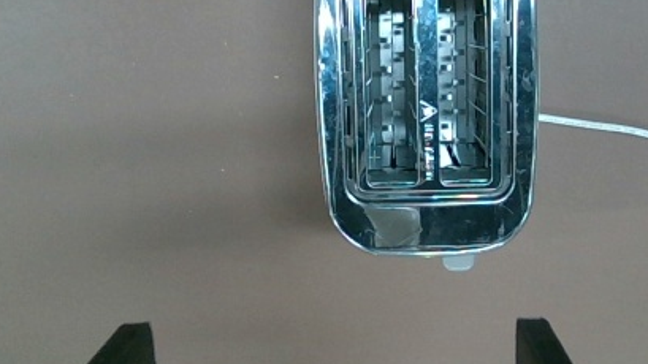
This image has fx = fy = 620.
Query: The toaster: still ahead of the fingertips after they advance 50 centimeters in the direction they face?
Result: no
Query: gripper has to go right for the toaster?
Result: yes
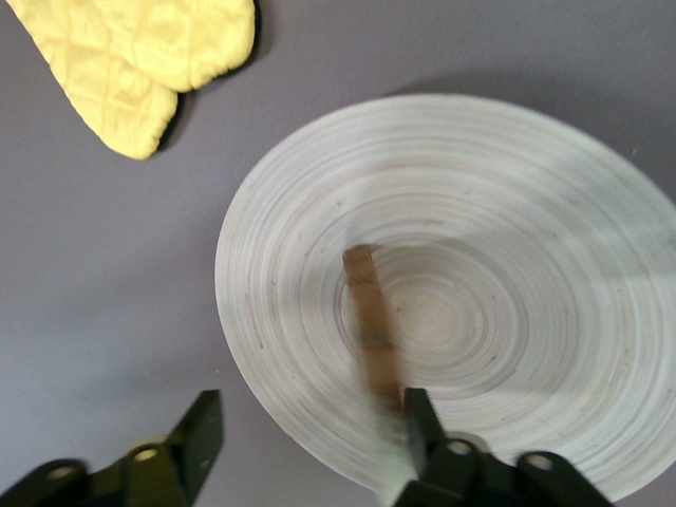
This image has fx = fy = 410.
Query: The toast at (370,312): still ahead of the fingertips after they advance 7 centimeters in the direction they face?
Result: no
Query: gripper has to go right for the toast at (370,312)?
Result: yes
